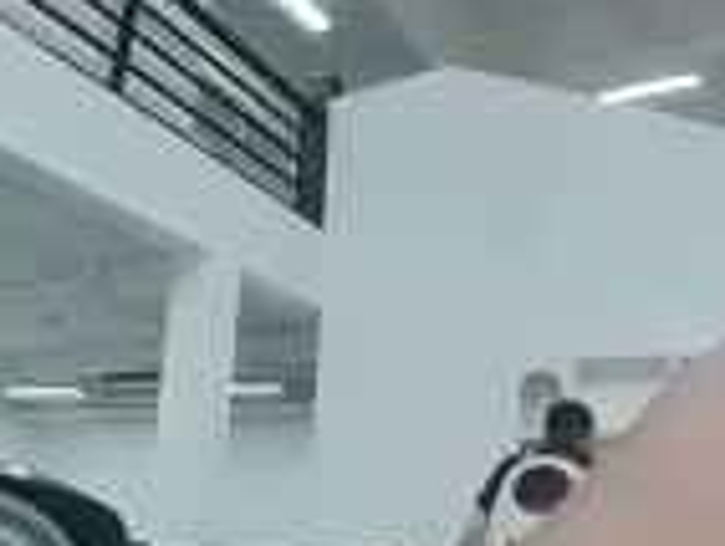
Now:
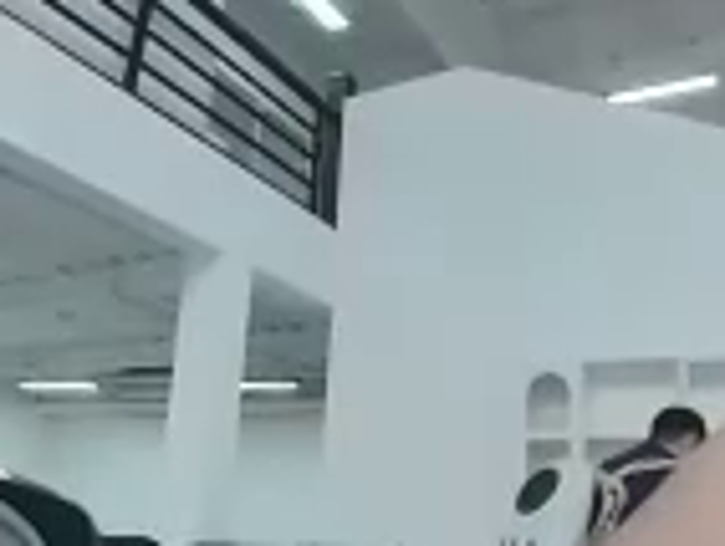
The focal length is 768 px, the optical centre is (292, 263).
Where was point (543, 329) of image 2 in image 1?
[534, 326]
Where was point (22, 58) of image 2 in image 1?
[8, 58]
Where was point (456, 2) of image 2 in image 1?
[440, 2]
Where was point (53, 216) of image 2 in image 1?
[39, 219]
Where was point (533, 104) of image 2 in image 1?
[518, 103]
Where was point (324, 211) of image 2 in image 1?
[311, 212]
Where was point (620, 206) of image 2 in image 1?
[609, 203]
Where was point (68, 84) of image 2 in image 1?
[54, 85]
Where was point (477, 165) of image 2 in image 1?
[465, 164]
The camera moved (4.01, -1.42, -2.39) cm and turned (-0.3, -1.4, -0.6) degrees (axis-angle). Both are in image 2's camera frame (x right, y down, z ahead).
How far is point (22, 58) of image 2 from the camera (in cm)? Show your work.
Same point in image 1: (8, 58)
Lens distortion: too large to triangulate
Estimated depth ≈ 271.5 cm
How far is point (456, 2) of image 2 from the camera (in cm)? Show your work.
Same point in image 1: (440, 2)
Lens distortion: too large to triangulate
Estimated depth ≈ 665.3 cm
